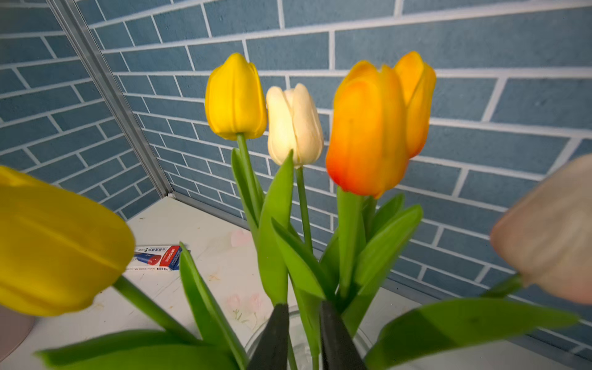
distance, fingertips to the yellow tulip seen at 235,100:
3.9 inches.
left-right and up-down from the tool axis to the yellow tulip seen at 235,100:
Left by 1.3 inches / up by 3.1 inches.
